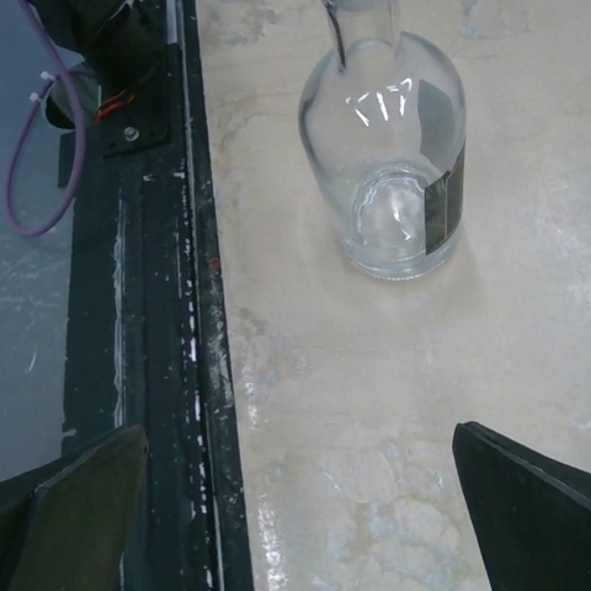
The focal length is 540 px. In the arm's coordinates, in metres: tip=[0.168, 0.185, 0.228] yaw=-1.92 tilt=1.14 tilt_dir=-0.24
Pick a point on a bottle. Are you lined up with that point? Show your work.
Bottle: at (383, 97)
Going straight down, the gripper lands at: (380, 485)
Gap right in the picture ≈ 0.028 m
Gap up in the picture ≈ 0.169 m
Picture right, in the arm's axes = (cos(yaw), sin(yaw)) = (cos(-1.92), sin(-1.92)) = (-0.342, -0.940)
Picture up, in the arm's axes = (-sin(yaw), cos(yaw)) = (0.940, -0.342)
Move = gap right × picture right + gap up × picture up = 0.028 × (-0.342, -0.940) + 0.169 × (0.940, -0.342) = (0.149, -0.084) m
Target = tip + move = (0.168, 0.185) + (0.149, -0.084) = (0.317, 0.101) m
Length of the move = √(0.149² + (-0.084)²) = 0.171 m
Lined up (within 0.02 m)? 0.171 ≥ 0.02, so no
